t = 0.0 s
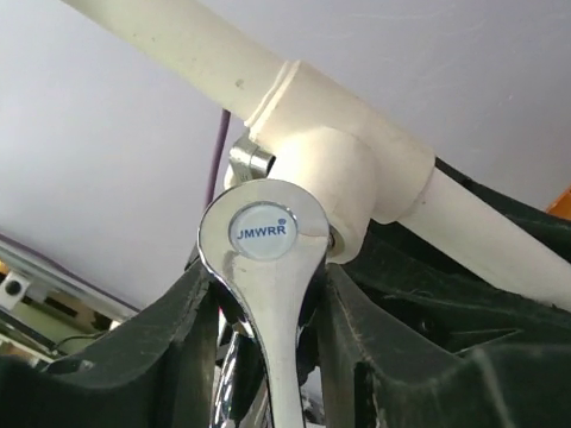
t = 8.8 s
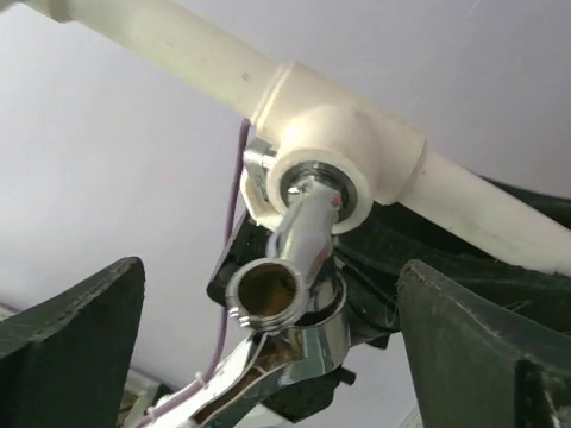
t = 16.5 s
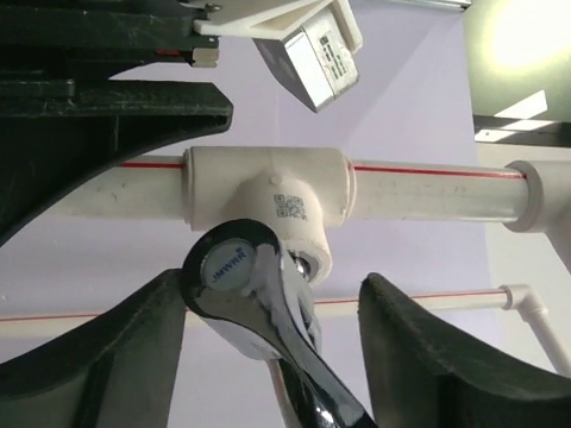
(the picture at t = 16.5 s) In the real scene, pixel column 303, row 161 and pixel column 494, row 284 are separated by 69.4 centimetres, point to point.
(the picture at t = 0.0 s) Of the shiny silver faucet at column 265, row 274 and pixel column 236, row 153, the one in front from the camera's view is the shiny silver faucet at column 265, row 274.
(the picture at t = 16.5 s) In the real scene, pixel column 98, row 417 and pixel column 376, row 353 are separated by 5.4 centimetres, point to point.
